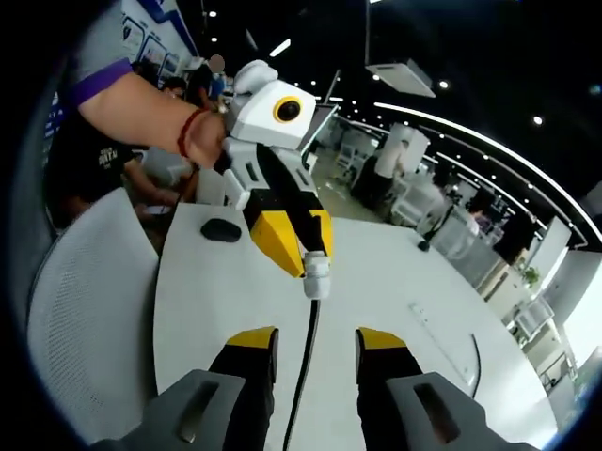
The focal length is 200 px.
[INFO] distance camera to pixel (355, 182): 3.82 m
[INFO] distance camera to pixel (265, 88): 0.13 m
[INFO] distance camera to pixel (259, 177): 0.15 m
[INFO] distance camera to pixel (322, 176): 4.32 m
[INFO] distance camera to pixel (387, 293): 0.49 m
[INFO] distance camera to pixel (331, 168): 4.77 m
